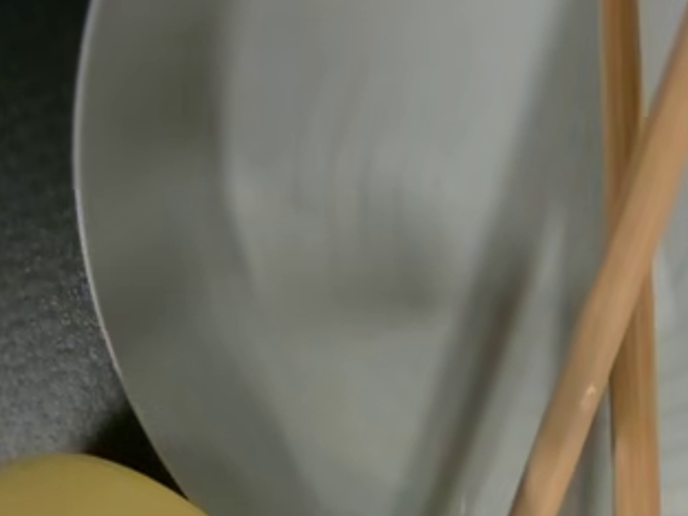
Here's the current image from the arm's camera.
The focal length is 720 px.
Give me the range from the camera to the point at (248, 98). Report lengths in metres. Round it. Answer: ~0.14 m.
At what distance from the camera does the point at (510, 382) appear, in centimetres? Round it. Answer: ~14 cm.
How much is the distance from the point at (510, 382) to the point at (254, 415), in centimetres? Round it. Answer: ~5 cm.
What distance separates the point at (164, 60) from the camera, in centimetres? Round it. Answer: ~14 cm.
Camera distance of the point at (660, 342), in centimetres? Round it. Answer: ~12 cm.
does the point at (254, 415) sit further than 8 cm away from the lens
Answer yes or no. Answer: Yes.
